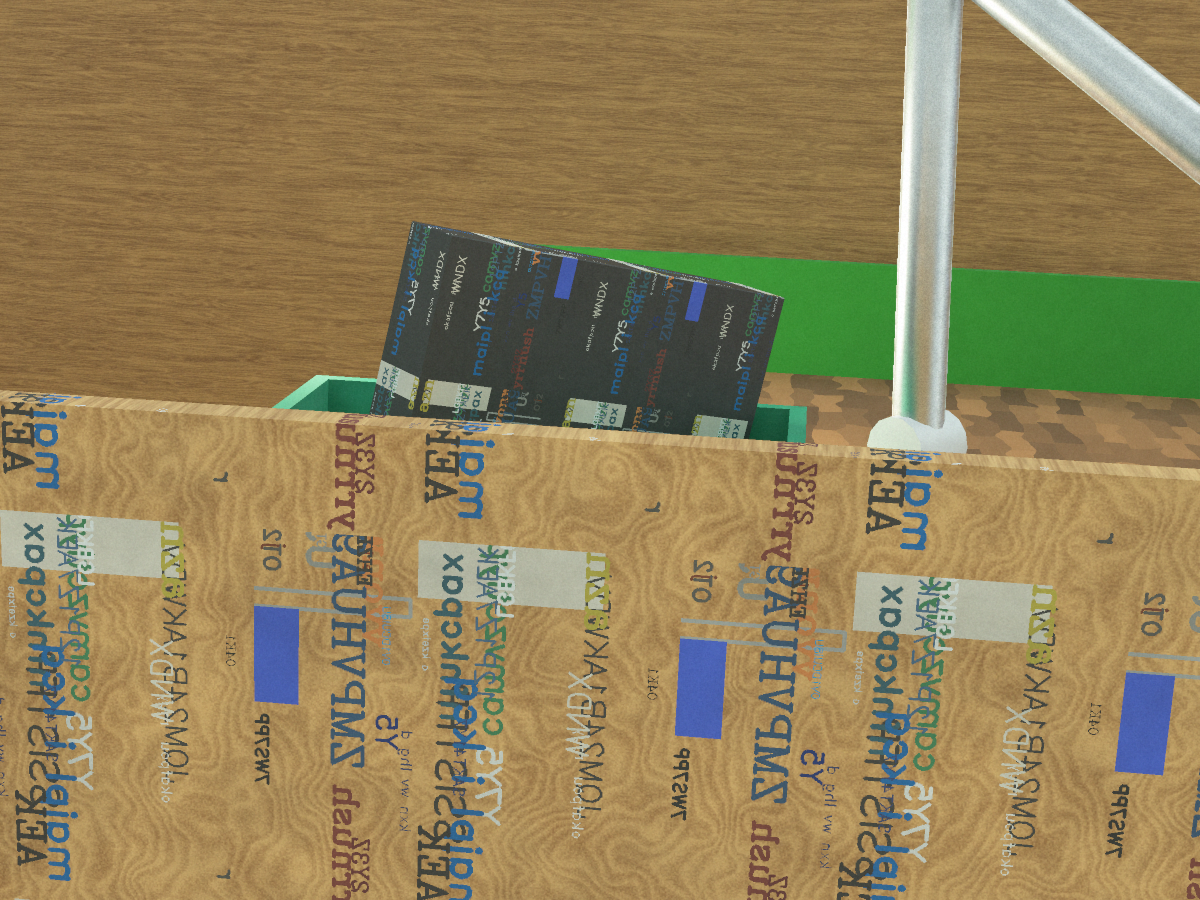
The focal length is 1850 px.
[INFO] farther target (point <652, 7>, point <762, 397>): point <652, 7>
[INFO] point <83, 648> depth (from camera) (metres): 0.79
[INFO] depth at point <727, 491> (metres): 0.75
